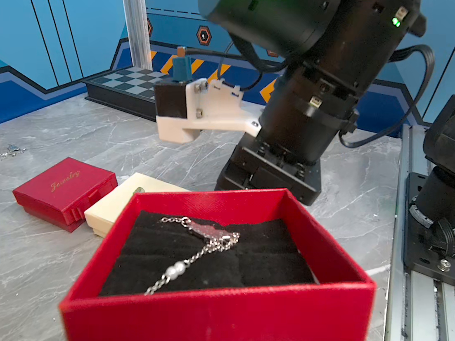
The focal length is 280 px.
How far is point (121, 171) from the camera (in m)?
0.437
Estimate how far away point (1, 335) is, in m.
0.244
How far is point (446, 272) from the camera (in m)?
0.302
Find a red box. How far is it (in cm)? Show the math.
Position in the image: (224, 339)
Edge pixels: (60, 303), (367, 276)
Span in pixels = √((367 − 60)² + (303 − 276)²) = 308 px
Actual span ≈ 7.2 cm
Depth = focal length × actual span / span in pixels = 280 × 7.2 / 308 = 6.5 cm
